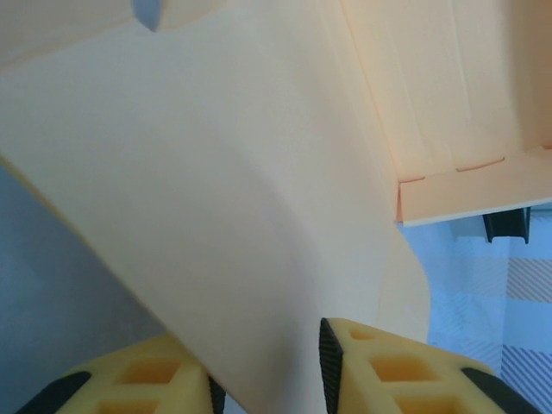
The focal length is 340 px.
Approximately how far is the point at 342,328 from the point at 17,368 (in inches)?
2.86

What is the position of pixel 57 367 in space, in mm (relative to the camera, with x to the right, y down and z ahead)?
(-50, 37, 78)

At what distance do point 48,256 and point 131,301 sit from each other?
0.079ft

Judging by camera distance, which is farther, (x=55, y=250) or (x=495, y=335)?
(x=495, y=335)

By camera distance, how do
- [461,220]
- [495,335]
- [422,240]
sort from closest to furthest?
[422,240] → [461,220] → [495,335]

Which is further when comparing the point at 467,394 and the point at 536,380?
the point at 536,380

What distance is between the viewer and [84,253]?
8.3 cm

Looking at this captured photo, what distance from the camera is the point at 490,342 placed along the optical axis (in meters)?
0.439

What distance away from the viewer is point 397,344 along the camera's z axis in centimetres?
7.2

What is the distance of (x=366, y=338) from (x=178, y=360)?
4.1cm

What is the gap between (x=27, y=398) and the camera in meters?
0.073

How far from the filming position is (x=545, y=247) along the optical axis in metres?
0.636

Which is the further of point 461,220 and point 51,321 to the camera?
point 461,220

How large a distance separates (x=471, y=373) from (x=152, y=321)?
78 millimetres

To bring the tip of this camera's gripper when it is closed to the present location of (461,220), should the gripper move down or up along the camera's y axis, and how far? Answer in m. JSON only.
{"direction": "up", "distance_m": 0.022}

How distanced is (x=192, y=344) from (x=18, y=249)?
0.142 ft

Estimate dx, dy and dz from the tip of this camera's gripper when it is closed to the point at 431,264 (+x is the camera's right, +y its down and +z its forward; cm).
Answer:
(13.2, 1.1, 18.6)

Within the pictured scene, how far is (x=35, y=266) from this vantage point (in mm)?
76

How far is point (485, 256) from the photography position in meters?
0.439

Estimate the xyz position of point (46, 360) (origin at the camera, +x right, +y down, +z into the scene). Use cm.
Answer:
(-5.1, 3.5, 7.6)

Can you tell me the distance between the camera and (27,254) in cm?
7.4

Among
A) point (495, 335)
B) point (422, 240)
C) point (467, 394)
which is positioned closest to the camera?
point (467, 394)

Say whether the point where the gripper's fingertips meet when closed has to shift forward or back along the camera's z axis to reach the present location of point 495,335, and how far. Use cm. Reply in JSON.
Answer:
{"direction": "forward", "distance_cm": 37.3}

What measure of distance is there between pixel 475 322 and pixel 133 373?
16.61 inches

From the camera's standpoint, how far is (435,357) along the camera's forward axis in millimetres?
66

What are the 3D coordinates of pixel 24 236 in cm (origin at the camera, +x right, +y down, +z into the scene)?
(-5.5, 0.6, 7.4)

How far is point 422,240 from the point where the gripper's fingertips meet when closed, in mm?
208
